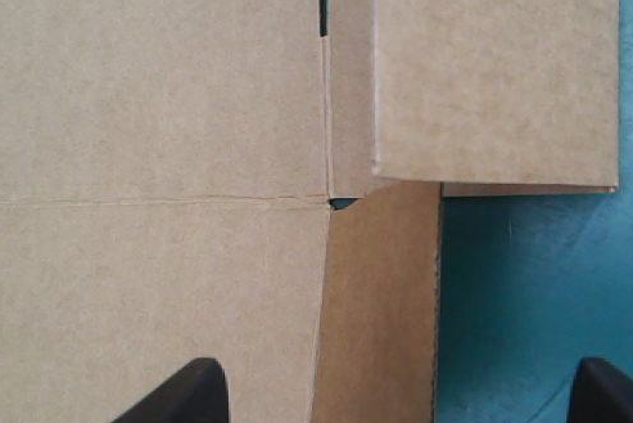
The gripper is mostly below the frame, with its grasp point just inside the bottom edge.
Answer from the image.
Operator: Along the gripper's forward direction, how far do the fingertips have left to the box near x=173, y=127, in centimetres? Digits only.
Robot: 15.8
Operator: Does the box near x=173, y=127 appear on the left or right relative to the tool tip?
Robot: left
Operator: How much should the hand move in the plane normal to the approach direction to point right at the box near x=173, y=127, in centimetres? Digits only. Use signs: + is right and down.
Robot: -9.0, -2.2
